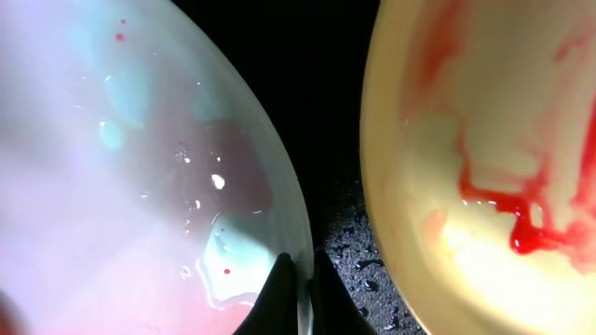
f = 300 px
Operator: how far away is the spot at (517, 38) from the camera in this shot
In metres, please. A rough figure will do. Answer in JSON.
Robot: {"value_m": 0.07}
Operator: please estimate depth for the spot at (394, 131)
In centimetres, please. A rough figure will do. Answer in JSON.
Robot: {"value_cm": 8}
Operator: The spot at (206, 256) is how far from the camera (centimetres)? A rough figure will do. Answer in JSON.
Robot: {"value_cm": 10}
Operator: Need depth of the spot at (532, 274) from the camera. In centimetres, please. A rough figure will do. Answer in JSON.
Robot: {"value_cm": 9}
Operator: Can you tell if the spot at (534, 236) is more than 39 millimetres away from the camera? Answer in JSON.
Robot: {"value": true}
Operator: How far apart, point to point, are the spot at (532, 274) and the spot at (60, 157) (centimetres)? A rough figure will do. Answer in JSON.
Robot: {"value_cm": 15}
